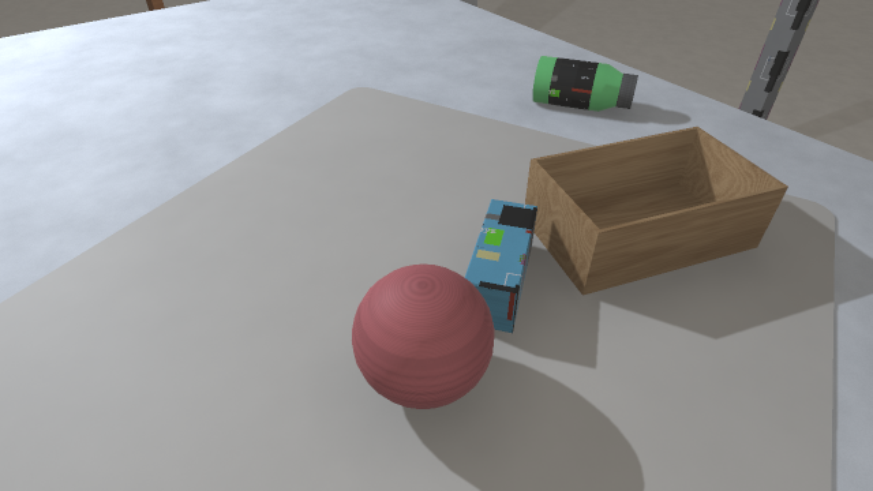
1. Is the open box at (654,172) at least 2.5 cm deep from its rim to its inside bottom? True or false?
true
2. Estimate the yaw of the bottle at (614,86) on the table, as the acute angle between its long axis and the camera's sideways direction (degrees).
approx. 20°
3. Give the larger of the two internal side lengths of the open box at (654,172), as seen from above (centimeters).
approx. 12.6 cm
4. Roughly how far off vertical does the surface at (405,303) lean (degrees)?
approx. 69°
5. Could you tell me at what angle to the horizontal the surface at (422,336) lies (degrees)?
approx. 39°
